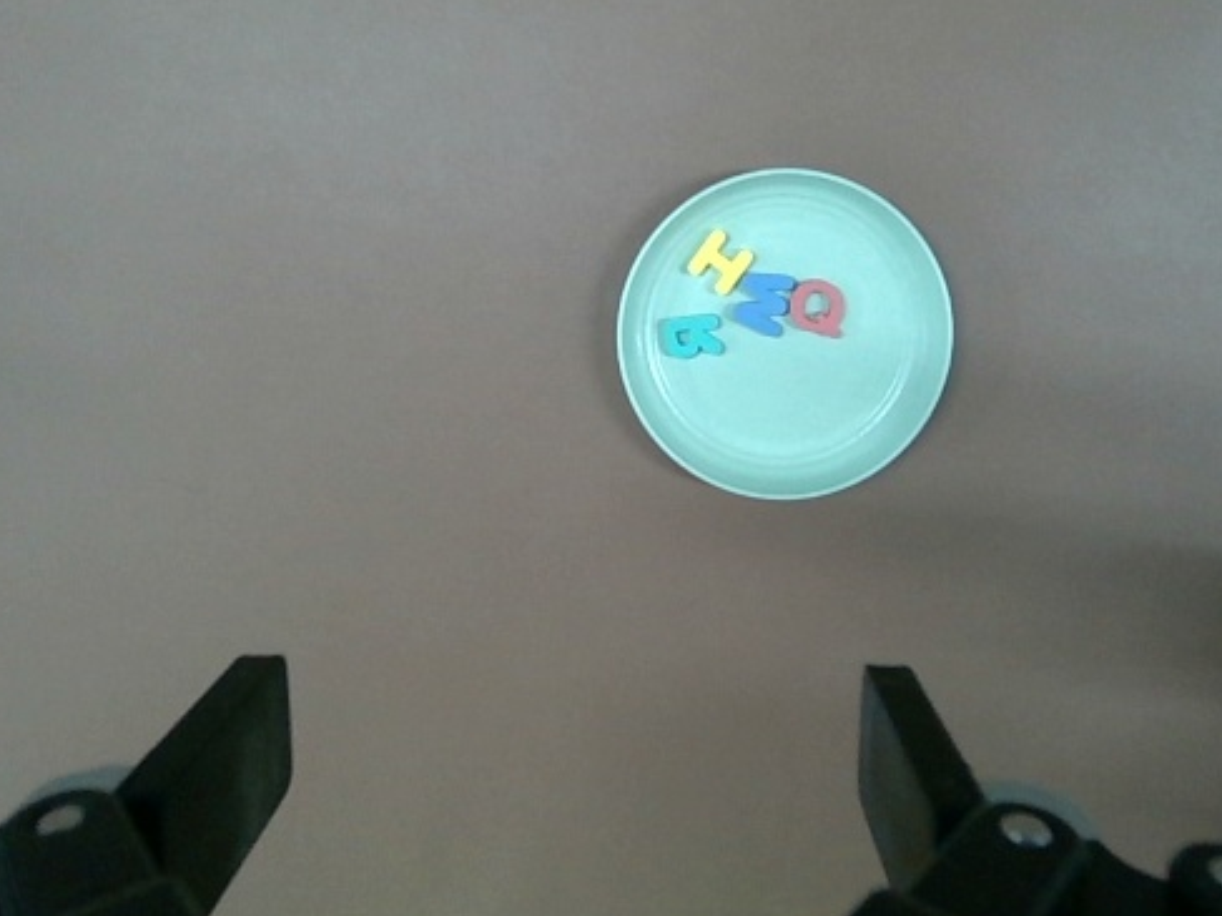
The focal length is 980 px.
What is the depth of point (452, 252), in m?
0.610
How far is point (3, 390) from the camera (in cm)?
63.3
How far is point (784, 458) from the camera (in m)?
0.606
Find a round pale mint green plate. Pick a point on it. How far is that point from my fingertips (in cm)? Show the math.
Where the fingertips would meet: pixel (576, 714), depth ≈ 16.4 cm
Round pale mint green plate: pixel (794, 412), depth ≈ 60.6 cm
Forward = object depth - fingertip depth = 60.6 - 16.4 = 44.2 cm
Right of the fingertips ≈ 10.8 cm
Down from the fingertips ≈ -2.1 cm
Total distance = √(forward² + right² + down²) = √(44.2² + 10.8² + (-2.1)²) = 45.5 cm
